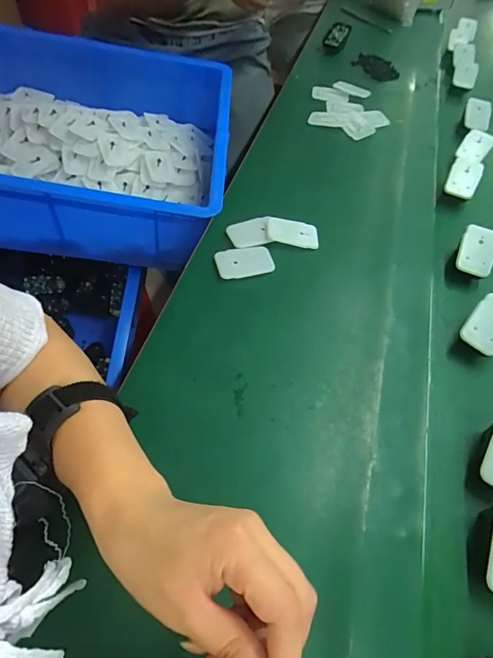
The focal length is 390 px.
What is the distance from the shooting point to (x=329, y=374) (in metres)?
0.41

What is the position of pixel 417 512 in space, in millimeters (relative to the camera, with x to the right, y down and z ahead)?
(147, 158, 337)

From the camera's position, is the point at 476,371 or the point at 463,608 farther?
the point at 476,371

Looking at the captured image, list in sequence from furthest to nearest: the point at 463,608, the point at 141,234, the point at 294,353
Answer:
the point at 141,234
the point at 294,353
the point at 463,608

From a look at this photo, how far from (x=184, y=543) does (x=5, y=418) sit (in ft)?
0.38

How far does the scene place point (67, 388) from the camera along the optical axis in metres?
0.28

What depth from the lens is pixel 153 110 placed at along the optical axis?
73.1cm

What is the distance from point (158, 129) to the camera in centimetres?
68.8

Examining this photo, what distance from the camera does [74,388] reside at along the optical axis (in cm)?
28.8

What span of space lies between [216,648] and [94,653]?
0.484 ft

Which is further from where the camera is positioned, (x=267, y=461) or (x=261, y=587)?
(x=267, y=461)

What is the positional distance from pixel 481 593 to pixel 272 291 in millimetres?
337

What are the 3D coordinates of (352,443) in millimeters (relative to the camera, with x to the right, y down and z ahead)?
(100, 107, 365)

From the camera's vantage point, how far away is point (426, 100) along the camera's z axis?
652 millimetres

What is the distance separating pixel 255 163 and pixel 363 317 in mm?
566

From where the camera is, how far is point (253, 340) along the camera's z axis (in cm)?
42.7

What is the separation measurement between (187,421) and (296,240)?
26.5 centimetres

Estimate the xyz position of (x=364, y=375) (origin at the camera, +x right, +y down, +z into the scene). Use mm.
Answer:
(123, 49, 407)

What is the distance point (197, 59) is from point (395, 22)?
47.1 cm

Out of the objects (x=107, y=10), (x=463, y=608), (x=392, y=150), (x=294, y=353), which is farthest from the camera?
(x=107, y=10)

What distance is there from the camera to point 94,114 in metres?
0.66

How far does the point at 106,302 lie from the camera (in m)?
0.71

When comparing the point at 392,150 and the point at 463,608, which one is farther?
the point at 392,150
